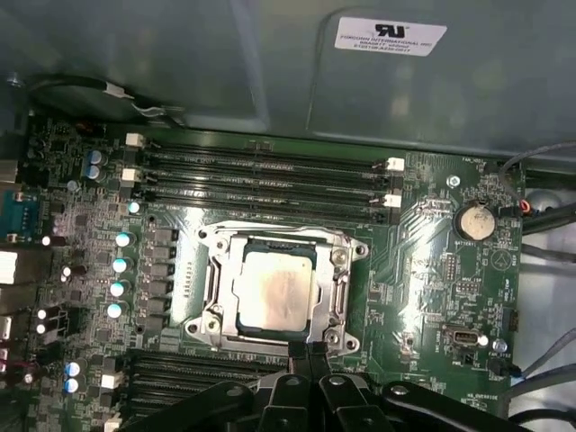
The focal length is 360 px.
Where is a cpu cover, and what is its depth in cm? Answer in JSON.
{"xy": [223, 286], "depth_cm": 20.5}
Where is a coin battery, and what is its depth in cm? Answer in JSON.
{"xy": [474, 220], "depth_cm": 20.6}
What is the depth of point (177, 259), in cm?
21.2
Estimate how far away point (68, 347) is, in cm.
21.0
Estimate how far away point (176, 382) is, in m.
0.207
